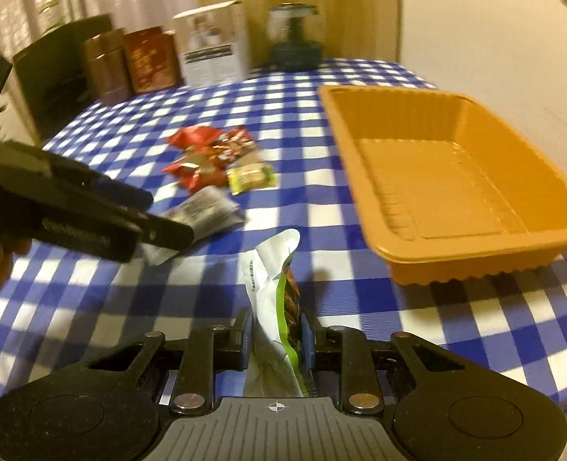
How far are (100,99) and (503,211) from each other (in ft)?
2.77

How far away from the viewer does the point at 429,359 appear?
7.5 centimetres

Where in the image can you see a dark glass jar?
[294,36]

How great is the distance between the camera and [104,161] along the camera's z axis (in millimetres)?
391

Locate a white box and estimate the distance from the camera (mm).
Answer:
[213, 44], 536 mm

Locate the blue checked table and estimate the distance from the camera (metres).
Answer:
(78, 287), 0.218 metres

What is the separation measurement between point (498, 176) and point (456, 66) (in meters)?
0.32

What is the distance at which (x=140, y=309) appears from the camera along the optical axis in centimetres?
19.9

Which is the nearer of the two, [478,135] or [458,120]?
[478,135]

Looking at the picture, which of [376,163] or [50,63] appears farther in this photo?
[50,63]

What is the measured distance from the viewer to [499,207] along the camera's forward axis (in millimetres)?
250

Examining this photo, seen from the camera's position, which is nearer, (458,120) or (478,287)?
(478,287)

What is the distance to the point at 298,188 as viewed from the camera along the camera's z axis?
0.29 meters

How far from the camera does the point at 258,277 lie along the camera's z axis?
142mm

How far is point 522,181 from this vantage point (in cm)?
23.0

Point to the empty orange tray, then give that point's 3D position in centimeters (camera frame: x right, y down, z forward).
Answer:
(451, 171), at (19.3, -6.9, 29.9)

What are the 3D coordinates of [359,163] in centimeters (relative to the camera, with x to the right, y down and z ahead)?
(5.3, -4.7, 19.9)

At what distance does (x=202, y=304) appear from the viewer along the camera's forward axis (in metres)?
0.20

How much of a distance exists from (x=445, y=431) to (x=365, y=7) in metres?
0.84

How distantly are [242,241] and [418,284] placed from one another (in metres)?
0.14

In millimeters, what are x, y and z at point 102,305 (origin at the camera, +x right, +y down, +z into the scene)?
(-146, 59, 203)
